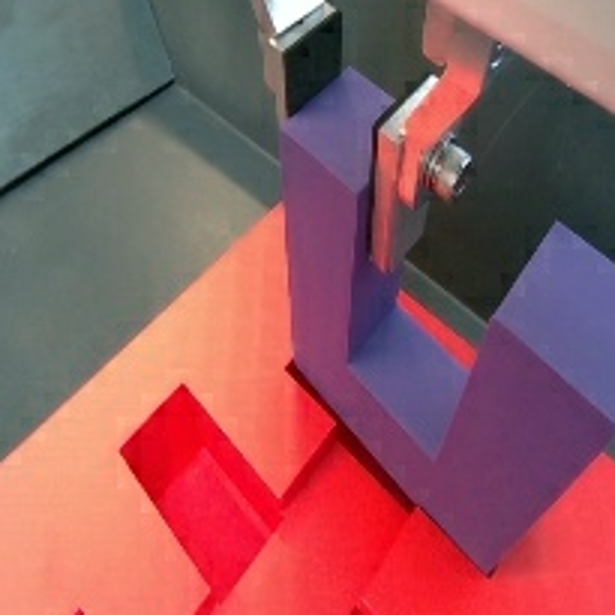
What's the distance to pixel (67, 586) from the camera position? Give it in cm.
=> That's 17.1 centimeters.
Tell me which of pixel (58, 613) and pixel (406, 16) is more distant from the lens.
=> I think pixel (406, 16).
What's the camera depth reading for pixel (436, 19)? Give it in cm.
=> About 10.3 centimeters.
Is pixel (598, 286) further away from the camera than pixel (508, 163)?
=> nope
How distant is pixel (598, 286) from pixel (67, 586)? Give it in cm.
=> roughly 18.6 centimeters
